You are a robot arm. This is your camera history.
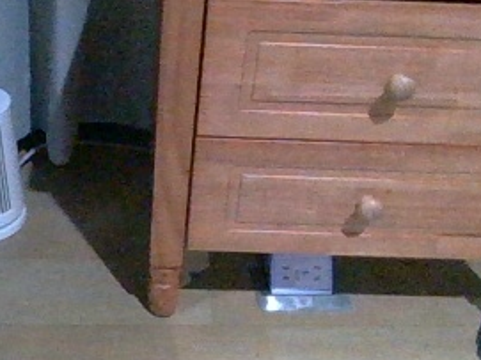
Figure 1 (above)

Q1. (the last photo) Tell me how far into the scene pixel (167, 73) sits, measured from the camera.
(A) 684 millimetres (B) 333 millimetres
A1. A

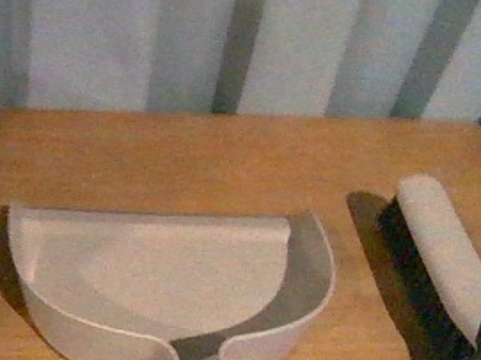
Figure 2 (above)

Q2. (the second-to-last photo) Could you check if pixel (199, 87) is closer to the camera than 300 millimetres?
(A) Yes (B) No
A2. B

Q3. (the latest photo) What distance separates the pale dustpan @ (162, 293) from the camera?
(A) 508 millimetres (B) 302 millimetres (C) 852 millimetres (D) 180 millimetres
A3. A

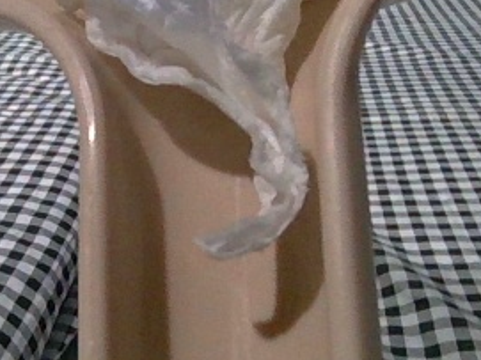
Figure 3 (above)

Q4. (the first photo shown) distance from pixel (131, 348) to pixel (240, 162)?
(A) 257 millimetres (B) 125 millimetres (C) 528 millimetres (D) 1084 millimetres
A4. A

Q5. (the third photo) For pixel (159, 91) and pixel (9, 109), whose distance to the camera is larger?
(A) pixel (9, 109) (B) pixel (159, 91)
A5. A

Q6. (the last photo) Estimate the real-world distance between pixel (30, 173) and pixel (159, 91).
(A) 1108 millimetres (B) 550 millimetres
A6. B

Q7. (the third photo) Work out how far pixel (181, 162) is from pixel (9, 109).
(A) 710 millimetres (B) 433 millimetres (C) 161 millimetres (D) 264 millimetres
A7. A

